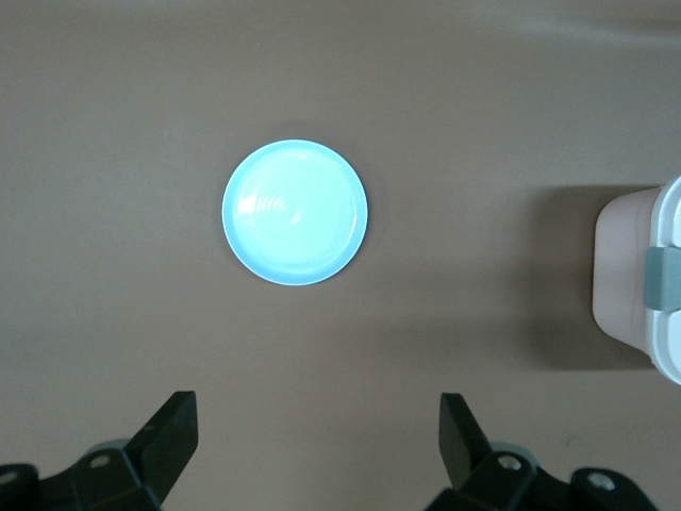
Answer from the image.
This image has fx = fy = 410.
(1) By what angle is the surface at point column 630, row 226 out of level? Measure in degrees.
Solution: approx. 79°
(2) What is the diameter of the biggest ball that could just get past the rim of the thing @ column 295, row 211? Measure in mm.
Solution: approx. 172 millimeters
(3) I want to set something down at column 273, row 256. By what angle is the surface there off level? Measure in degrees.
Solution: approx. 3°
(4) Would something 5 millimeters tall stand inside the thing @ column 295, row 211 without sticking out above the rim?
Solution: yes
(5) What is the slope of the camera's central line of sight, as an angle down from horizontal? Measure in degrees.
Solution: approx. 86°
